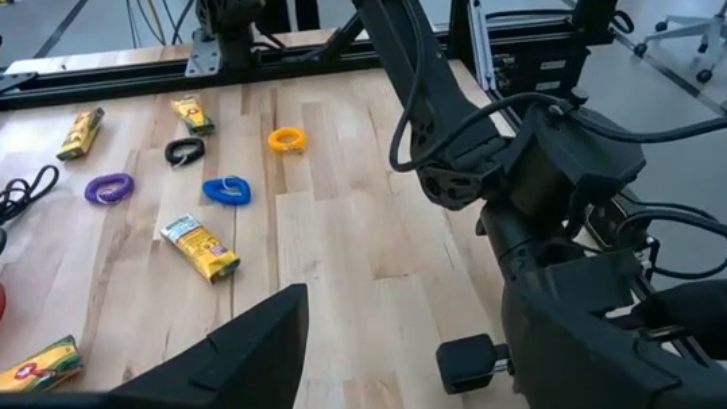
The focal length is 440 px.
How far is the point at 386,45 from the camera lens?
0.366m

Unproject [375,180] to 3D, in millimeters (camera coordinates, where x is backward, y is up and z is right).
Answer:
(-515, 28, 14)

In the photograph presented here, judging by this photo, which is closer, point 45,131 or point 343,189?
point 343,189

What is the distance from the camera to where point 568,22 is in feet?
2.549

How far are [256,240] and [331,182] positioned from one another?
115mm

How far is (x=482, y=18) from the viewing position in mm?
673

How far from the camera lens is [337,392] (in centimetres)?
32.9

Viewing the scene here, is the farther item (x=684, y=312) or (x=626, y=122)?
(x=626, y=122)

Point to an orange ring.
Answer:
[286, 139]

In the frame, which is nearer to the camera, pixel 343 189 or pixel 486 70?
pixel 343 189

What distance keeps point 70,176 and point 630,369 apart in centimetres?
62.7

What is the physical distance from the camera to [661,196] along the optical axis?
5.540 feet

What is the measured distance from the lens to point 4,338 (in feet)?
1.231

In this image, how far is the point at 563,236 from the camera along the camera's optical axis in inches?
11.94

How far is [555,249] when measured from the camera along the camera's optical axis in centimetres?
29.6

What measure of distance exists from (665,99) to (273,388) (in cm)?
270.5

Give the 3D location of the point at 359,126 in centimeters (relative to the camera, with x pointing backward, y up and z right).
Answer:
(-59.8, 10.6, -0.5)

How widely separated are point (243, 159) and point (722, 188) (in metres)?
1.964
